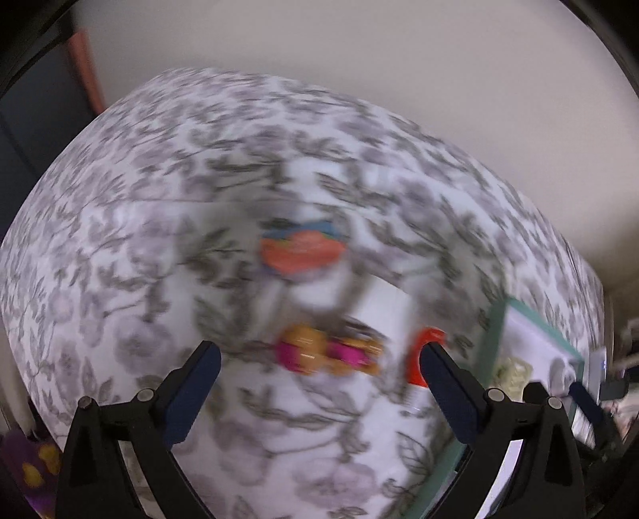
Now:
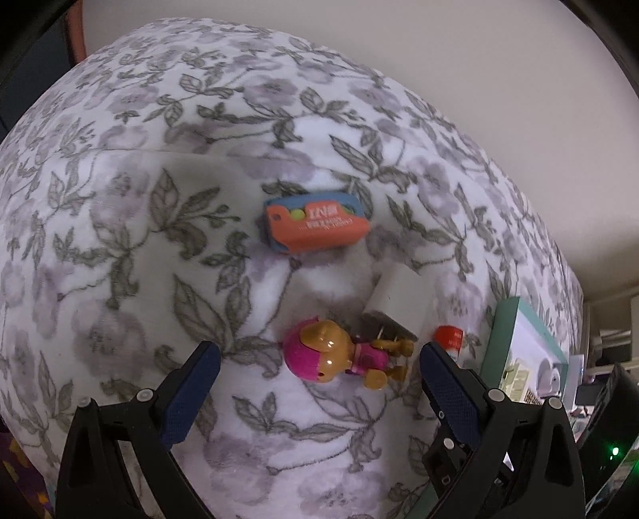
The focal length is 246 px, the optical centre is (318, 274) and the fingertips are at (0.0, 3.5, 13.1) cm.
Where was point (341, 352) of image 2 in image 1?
[316, 350]
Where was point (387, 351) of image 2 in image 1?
[359, 349]
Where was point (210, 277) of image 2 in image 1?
[222, 296]
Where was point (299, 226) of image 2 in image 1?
[287, 253]
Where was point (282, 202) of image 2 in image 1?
[274, 235]
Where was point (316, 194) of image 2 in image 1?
[304, 225]
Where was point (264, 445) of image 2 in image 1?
[263, 430]
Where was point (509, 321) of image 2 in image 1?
[499, 321]
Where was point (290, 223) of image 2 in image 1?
[279, 251]
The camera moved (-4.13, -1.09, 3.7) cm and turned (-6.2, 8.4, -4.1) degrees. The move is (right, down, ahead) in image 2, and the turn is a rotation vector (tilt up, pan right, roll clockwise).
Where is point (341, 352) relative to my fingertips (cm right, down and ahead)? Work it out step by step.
In image 1: (316, 350)
Lens distortion: small
With the camera's turn undone = (316, 350) rotated by (6.2, -8.4, 4.1) degrees = (276, 321)
Disparity in x = 276 - 341 = -65 px
Pixels from centre = 276 - 318 = -42 px
Depth = (focal length * move right - pixels from centre * move ahead) / disparity = (246 * (-4.13) - (-42) * 3.7) / (-65) = (-1015.98 - (-155.4)) / (-65) = -860.58 / (-65) = 13.2 cm
Right of the camera ~ 1.3 cm
Down from the camera ~ 4.4 cm
Offset = (right, down, depth) - fingertips = (1.3, 4.4, 13.2) - (0.0, 3.5, 13.1) = (1.3, 0.9, 0.1) cm
Between the fingers? yes
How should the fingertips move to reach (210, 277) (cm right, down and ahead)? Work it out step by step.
In image 1: (222, 296)
Lens distortion: small
With the camera's turn undone = (222, 296) rotated by (6.2, -8.4, 4.1) degrees = (177, 261)
Disparity in x = 177 - 210 = -33 px
Pixels from centre = 177 - 318 = -141 px
Depth = (focal length * move right - pixels from centre * move ahead) / disparity = (246 * (-4.13) - (-141) * 3.7) / (-33) = (-1015.98 - (-521.7)) / (-33) = -494.28 / (-33) = 15.0 cm
Right of the camera ~ -7.1 cm
Down from the camera ~ 0.2 cm
Offset = (right, down, depth) - fingertips = (-7.1, 0.2, 15.0) - (0.0, 3.5, 13.1) = (-7.1, -3.3, 1.9) cm
Between the fingers? no
